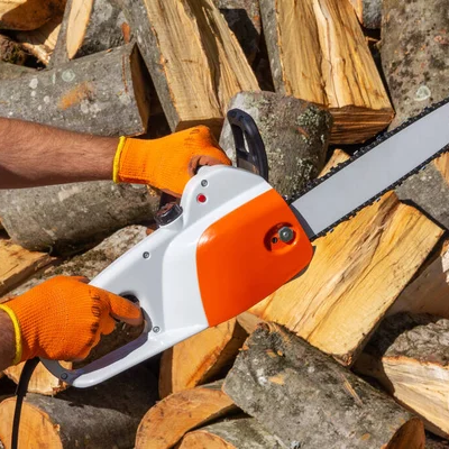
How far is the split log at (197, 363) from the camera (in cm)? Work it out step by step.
Edge pixels: (158, 380), (247, 335)
Actual size ≈ 35.3 cm
Size in pixels = √((247 - 158)² + (380 - 335)²) = 100 px
Focal length ≈ 800 px
Depth = focal length × actual size / size in pixels = 800 × 35.3 / 100 = 282.4 cm
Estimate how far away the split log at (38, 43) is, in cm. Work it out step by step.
Edge pixels: (61, 16), (44, 65)
Actual size ≈ 26.3 cm
Size in pixels = √((61 - 44)² + (65 - 16)²) = 52 px
Depth = focal length × actual size / size in pixels = 800 × 26.3 / 52 = 404.6 cm
